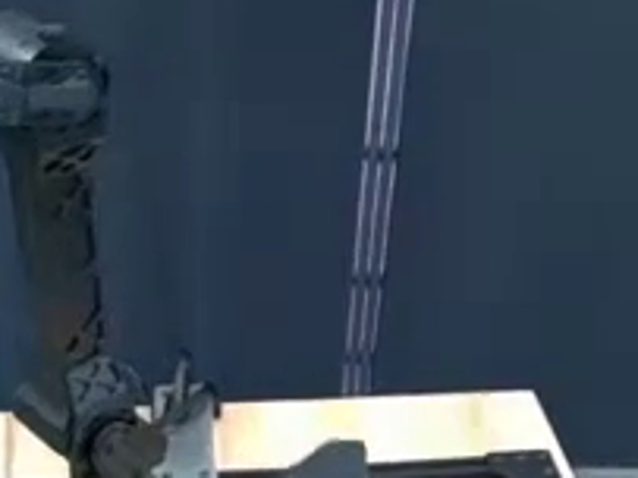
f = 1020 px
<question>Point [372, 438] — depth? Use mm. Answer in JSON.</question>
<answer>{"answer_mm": 948}</answer>
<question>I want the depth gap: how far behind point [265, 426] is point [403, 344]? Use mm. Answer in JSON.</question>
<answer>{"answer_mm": 773}</answer>
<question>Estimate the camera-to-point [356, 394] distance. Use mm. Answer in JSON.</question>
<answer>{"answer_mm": 1777}</answer>
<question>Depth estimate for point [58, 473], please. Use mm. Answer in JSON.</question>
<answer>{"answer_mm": 885}</answer>
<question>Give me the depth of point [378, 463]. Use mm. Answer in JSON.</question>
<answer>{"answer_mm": 910}</answer>
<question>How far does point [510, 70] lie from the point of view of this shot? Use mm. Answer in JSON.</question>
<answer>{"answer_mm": 1497}</answer>
